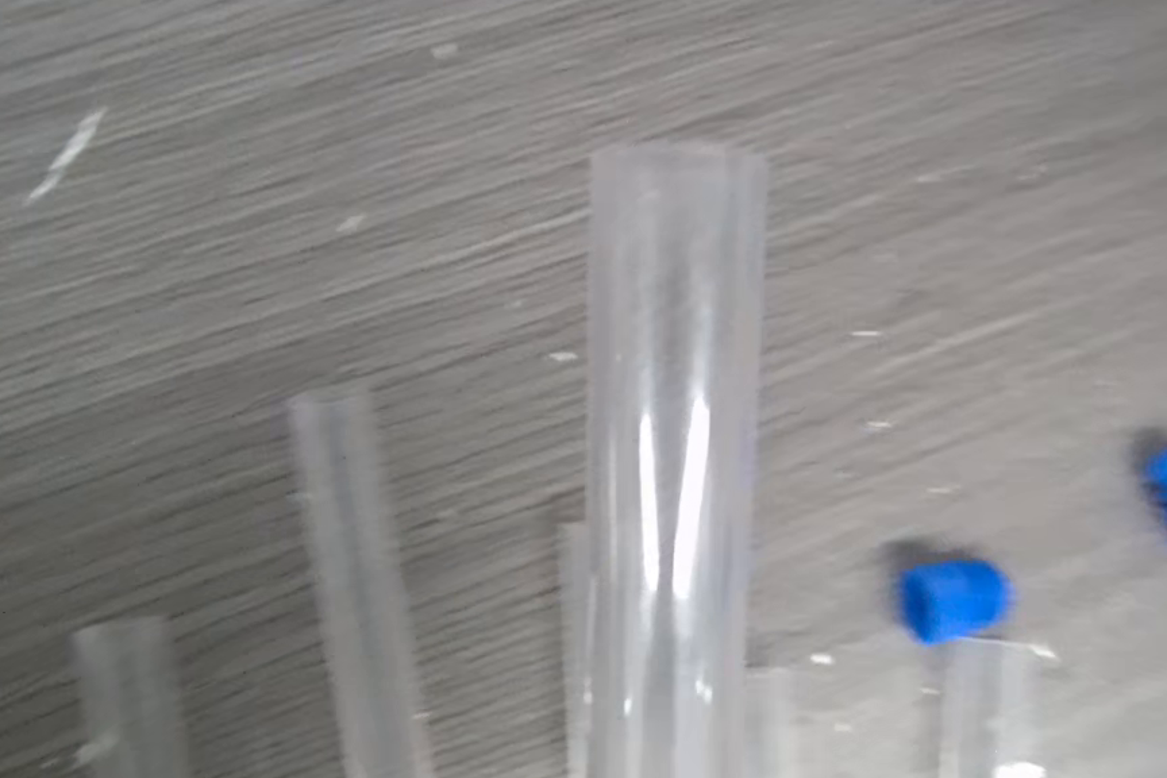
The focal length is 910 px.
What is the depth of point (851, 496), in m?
0.201
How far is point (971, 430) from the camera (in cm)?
20.5
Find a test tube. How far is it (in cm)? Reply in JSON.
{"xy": [124, 658], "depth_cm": 18.4}
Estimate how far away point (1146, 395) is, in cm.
20.9
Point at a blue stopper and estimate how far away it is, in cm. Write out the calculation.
Position in the image: (954, 596)
Endpoints: (901, 610), (1009, 585)
Apparent size = √((1009 − 901)² + (610 − 585)²) = 111 px
Physical size ≈ 2.4 cm
Depth = focal length × physical size / apparent size = 910 × 2.4 / 111 = 19.7 cm
